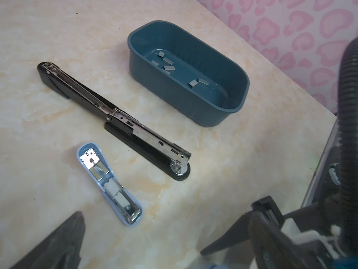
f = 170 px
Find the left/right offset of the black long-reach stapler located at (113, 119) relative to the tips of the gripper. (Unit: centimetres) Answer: Left: 7.7 cm
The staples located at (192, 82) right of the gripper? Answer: Yes
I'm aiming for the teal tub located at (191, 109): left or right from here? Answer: Right
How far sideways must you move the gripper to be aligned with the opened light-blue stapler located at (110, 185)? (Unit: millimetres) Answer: Left: 68 mm
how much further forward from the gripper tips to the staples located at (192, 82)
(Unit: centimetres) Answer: 33.0 cm
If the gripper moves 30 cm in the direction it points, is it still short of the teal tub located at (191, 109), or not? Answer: No
